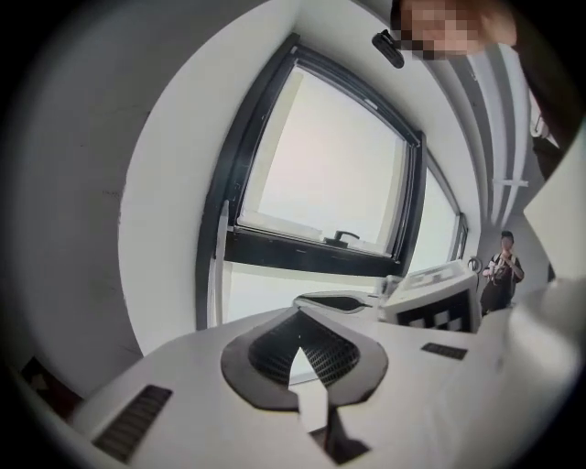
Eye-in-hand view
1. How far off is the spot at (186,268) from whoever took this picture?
It's 26.3 centimetres away.
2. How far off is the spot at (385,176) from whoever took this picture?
It's 59.1 centimetres away.
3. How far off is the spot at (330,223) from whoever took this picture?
It's 53.3 centimetres away.
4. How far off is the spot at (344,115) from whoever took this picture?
It's 46.9 centimetres away.
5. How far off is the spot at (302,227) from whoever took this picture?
It's 50.2 centimetres away.
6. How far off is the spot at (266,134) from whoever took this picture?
It's 40.2 centimetres away.
